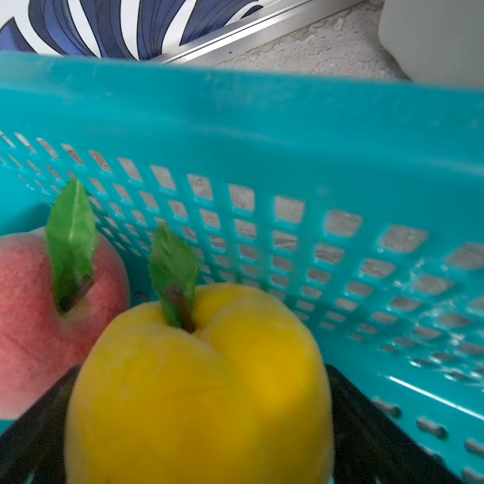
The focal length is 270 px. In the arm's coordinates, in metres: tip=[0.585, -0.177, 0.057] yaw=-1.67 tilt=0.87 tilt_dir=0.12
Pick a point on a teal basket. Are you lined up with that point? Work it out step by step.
Teal basket: at (402, 205)
Spot straight below the gripper: (204, 382)
Gap right in the picture ≈ 0.049 m
Gap up in the picture ≈ 0.031 m
Picture right, in the arm's axes = (cos(yaw), sin(yaw)) = (cos(-1.67), sin(-1.67)) = (-0.099, -0.995)
Picture up, in the arm's axes = (-sin(yaw), cos(yaw)) = (0.995, -0.099)
Move = gap right × picture right + gap up × picture up = 0.049 × (-0.099, -0.995) + 0.031 × (0.995, -0.099) = (0.026, -0.052) m
Target = tip + move = (0.585, -0.177) + (0.026, -0.052) = (0.611, -0.229) m
Length of the move = √(0.026² + (-0.052)²) = 0.058 m
Lined up (within 0.02 m)? 0.058 ≥ 0.02, so no
